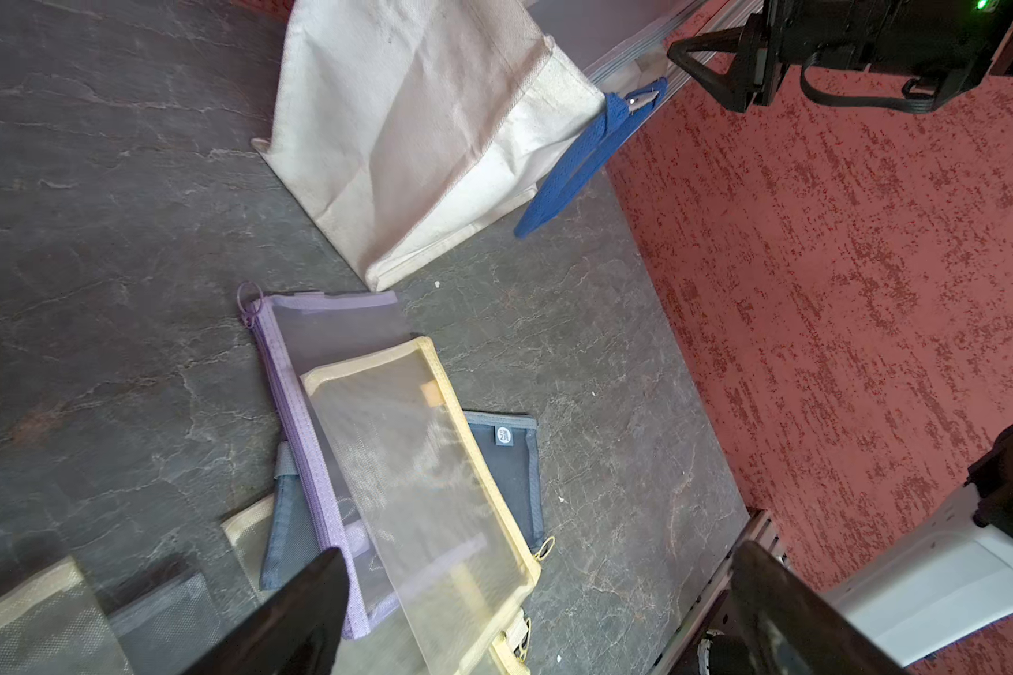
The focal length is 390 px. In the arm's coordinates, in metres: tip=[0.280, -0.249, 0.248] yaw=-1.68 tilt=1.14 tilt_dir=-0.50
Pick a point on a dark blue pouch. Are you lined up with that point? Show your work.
Dark blue pouch: at (512, 473)
Going straight down, the gripper lands at: (307, 577)
Gap right in the picture ~ 0.160 m
Gap up in the picture ~ 0.084 m
Picture right, in the arm's axes = (cos(yaw), sin(yaw)) = (cos(-1.68), sin(-1.68)) = (-0.109, -0.994)
Picture up, in the arm's axes = (-sin(yaw), cos(yaw)) = (0.994, -0.109)
Move = gap right * picture right + gap up * picture up = 0.160 * (-0.109, -0.994) + 0.084 * (0.994, -0.109) = (0.066, -0.168) m
Target = tip + move = (0.280, -0.249) + (0.066, -0.168) = (0.346, -0.417) m
Distance to move = sqrt(0.066**2 + (-0.168)**2) = 0.180 m
Lined up (within 0.02 m)? 0.180 >= 0.02, so no
